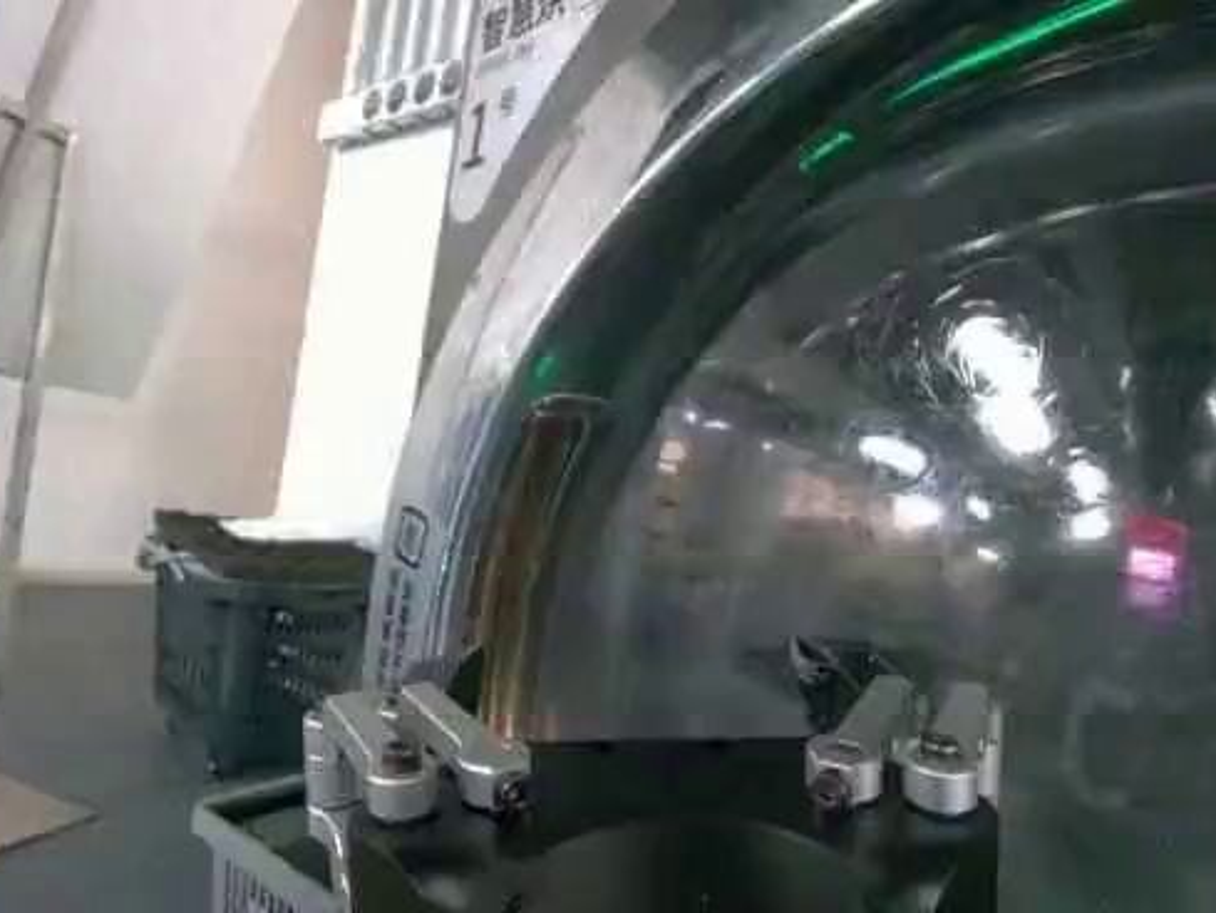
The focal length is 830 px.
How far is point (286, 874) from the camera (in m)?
0.736
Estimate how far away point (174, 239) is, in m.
1.364
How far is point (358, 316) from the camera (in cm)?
180.1
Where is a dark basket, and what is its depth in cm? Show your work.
Pixel: (261, 636)
Edges: (241, 770), (263, 550)
Size in pixels = sqrt((263 - 241)^2 + (770 - 550)^2) = 221 px
Real size ≈ 41.9 cm
Distance from the camera = focal length * real size / size in pixels = 830 * 41.9 / 221 = 157.4 cm
